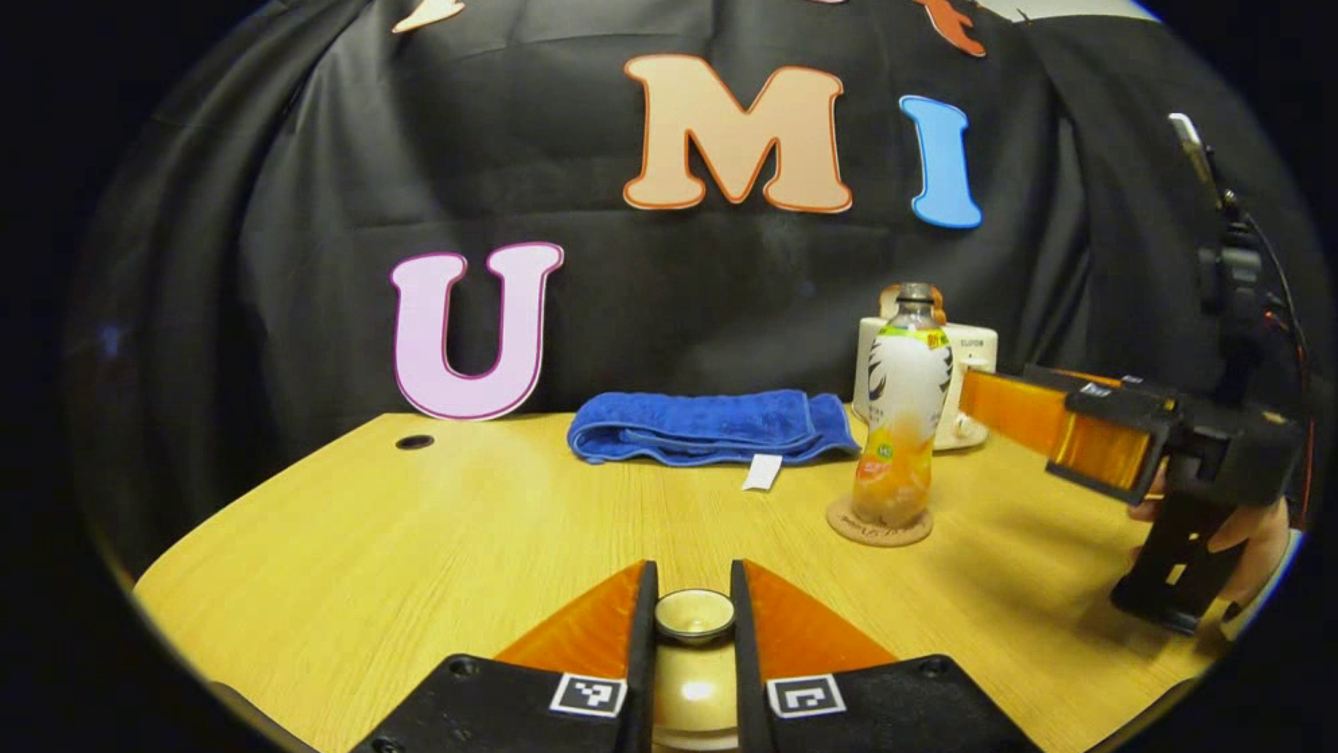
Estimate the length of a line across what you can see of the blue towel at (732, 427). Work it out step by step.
Physical span ≈ 34.4 cm
Endpoints: (569, 430), (847, 425)
Apparent span = sqrt((847 - 569)^2 + (430 - 425)^2) = 278 px
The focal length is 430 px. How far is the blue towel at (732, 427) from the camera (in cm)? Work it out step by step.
Depth = focal length * physical span / apparent span = 430 * 34.4 / 278 = 53.2 cm
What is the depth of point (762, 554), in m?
0.283
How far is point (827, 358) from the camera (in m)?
0.654
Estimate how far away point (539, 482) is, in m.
0.398
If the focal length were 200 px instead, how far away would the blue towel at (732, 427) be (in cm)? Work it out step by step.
Depth = focal length * physical span / apparent span = 200 * 34.4 / 278 = 24.7 cm
